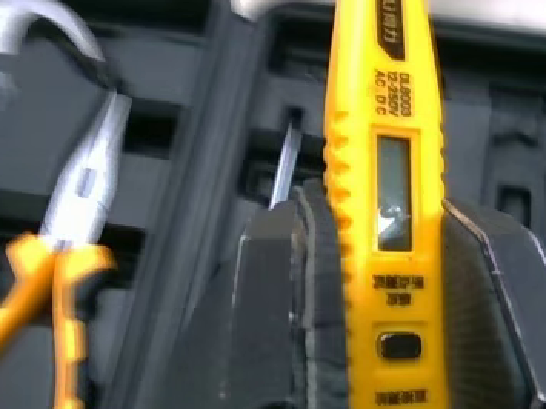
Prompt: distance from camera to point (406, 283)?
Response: About 3.3 inches

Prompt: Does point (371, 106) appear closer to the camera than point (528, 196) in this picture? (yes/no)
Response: Yes

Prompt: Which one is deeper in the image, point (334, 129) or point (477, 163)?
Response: Point (477, 163)

